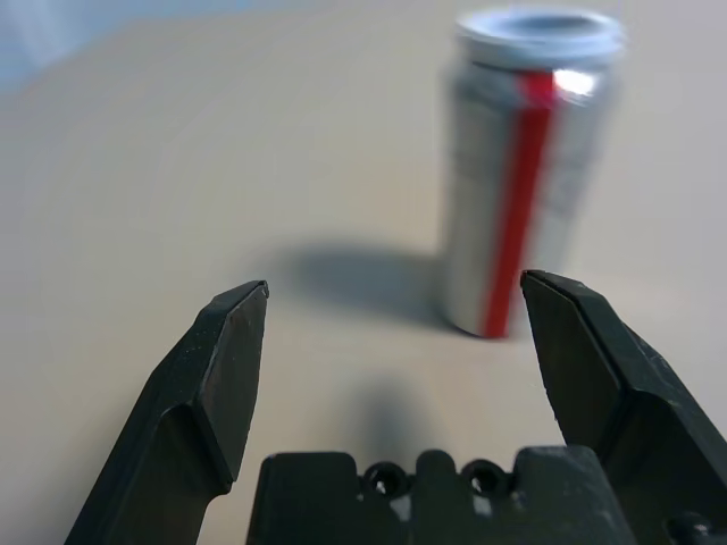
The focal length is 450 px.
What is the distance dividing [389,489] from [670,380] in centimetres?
4.9

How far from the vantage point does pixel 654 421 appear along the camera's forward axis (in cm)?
7.0

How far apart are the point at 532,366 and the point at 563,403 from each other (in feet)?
0.23

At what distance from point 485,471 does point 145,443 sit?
5.1cm

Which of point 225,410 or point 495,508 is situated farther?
point 225,410

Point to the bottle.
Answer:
(528, 172)

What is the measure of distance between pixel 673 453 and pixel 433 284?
0.429 feet

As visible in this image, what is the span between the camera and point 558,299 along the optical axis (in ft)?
0.33

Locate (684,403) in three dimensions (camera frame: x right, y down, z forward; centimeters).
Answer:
(4.9, 2.0, 6.8)

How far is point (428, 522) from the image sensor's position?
0.181 ft

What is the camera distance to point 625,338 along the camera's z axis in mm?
82

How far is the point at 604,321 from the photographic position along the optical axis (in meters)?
0.09

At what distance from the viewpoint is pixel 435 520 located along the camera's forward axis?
0.181 ft

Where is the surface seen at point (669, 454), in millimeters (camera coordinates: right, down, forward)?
(46, 27, 67)

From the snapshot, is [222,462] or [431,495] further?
[222,462]

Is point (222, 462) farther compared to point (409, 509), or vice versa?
point (222, 462)

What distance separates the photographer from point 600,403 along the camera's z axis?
7.9cm

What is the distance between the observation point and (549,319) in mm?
103
